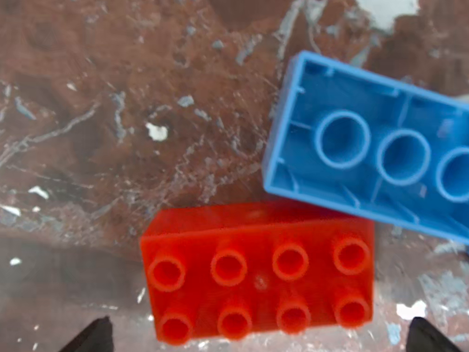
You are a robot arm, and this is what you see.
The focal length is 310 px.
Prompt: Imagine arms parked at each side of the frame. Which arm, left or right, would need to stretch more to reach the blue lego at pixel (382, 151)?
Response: left

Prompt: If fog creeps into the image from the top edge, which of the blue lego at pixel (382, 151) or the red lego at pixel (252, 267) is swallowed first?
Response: the blue lego

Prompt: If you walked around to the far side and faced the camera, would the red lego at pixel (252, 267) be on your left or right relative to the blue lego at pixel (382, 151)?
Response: right

